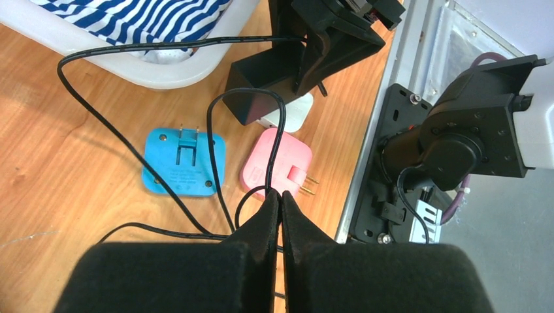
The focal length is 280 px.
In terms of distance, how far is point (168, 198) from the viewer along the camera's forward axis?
0.238 meters

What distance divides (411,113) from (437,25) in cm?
17.7

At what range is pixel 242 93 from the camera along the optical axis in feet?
0.681

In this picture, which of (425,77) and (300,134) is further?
(425,77)

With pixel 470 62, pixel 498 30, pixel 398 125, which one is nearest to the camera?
pixel 398 125

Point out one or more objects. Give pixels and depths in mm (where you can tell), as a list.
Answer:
- plug (298,116): 281 mm
- blue adapter (184,162): 234 mm
- pink adapter (277,169)
- black cable (277,139)

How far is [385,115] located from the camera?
1.090 feet

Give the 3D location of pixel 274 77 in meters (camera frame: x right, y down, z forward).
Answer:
(-0.006, -0.061, 0.208)

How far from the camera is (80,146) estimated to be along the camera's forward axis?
22.3 centimetres

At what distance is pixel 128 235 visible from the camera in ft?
0.729

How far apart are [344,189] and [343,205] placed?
17mm

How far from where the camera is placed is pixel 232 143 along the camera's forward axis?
265 millimetres

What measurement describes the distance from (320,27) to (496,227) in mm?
387

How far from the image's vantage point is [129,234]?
0.223 meters

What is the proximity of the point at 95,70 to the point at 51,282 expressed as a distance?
0.170m

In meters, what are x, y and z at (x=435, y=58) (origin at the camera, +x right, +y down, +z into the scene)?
(0.220, -0.145, 0.400)

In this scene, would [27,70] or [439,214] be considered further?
[439,214]

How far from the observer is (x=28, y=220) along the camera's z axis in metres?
0.202
